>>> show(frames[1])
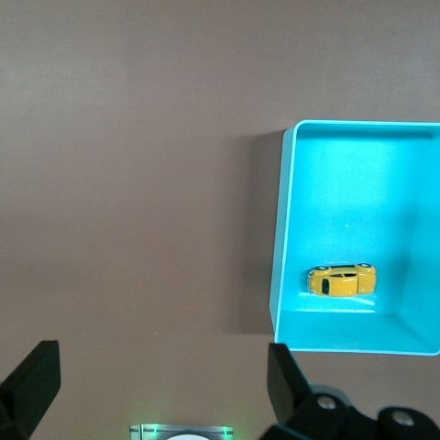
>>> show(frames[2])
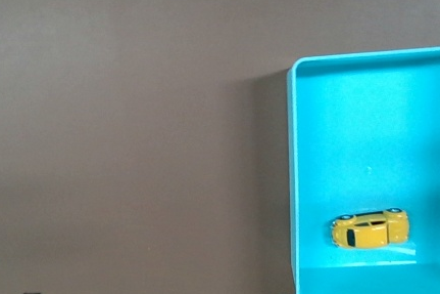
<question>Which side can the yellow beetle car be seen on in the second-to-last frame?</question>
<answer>Right.</answer>
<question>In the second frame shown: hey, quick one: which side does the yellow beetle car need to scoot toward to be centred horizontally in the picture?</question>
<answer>Left.</answer>
